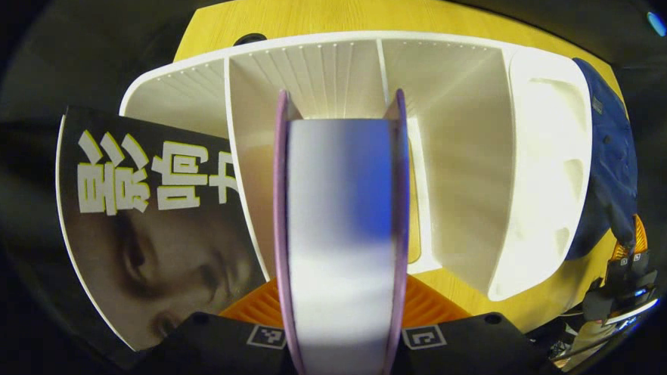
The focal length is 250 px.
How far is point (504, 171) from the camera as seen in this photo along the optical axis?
5.15 inches

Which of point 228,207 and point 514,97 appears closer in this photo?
point 514,97

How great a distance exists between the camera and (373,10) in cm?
23.8

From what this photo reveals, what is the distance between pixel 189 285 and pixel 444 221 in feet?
0.82

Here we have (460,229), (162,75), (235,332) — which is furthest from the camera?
(460,229)

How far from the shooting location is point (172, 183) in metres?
0.12

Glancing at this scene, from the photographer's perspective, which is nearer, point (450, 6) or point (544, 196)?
point (544, 196)

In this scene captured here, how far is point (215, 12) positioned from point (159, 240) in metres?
0.35

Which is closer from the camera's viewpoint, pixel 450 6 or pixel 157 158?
pixel 157 158

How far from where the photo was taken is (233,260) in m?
0.18

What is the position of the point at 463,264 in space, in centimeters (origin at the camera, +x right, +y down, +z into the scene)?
(12.5, 8.8, 20.2)

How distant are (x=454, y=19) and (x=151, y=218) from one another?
0.43 m

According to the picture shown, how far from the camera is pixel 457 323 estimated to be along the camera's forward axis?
68 mm

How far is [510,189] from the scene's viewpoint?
12.7 centimetres

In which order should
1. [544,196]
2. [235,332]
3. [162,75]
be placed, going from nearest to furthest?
[235,332]
[162,75]
[544,196]

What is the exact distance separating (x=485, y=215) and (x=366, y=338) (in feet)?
0.47

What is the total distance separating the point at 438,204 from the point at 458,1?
366 millimetres

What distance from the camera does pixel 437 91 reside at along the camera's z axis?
19.2cm

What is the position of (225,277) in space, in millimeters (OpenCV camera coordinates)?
(-85, 81, 166)

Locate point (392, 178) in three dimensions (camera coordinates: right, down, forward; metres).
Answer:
(0.018, -0.003, 0.073)

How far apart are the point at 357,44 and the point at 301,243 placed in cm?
11.2

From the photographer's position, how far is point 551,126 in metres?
0.12

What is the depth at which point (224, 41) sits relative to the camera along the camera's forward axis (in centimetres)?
24.0
